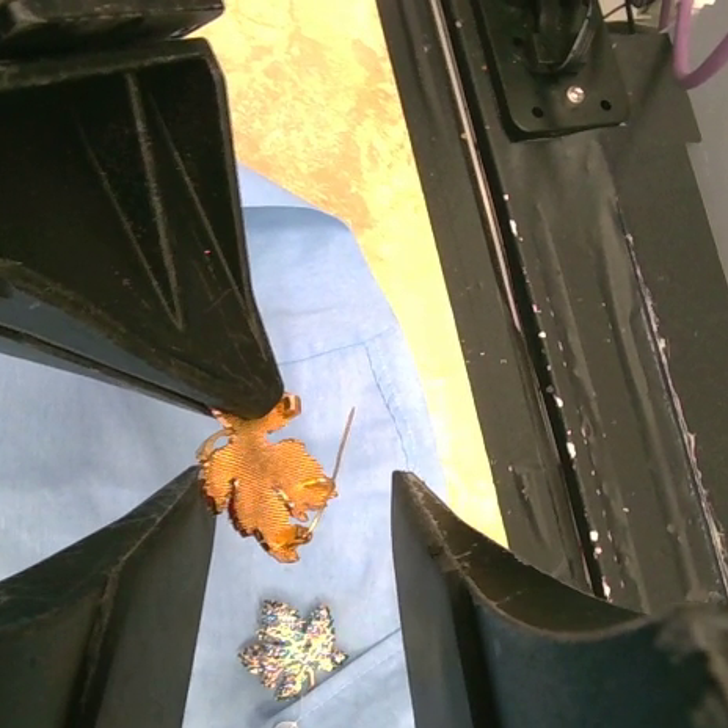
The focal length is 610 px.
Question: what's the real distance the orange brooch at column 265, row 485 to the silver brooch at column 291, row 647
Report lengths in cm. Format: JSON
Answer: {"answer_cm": 13.7}

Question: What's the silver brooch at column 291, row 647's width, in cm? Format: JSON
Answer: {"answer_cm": 4.0}

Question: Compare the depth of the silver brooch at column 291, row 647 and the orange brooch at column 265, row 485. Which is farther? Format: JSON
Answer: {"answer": "silver brooch"}

